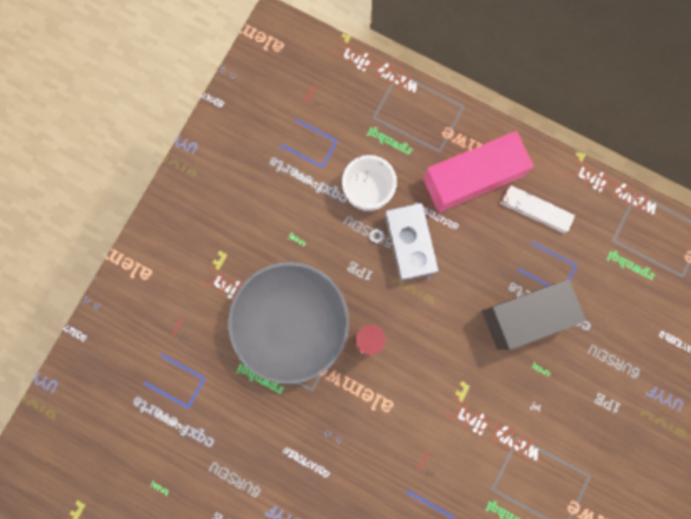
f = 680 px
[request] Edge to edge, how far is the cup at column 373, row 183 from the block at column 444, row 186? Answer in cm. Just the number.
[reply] 3.5
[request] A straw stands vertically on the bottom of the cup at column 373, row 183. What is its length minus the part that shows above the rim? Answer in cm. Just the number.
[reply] 3.5
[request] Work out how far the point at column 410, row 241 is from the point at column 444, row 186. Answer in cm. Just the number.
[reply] 7.2
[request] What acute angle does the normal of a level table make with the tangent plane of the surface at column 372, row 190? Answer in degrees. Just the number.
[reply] 90
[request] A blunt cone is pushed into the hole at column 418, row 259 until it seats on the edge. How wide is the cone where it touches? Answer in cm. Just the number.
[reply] 1.9
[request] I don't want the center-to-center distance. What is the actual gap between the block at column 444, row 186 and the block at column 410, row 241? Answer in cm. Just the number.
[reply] 1.9
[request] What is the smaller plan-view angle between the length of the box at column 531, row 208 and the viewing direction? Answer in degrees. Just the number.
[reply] 62
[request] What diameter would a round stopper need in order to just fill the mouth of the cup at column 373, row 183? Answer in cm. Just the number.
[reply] 5.1
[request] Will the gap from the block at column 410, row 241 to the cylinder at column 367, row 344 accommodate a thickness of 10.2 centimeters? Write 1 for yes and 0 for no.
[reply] 0
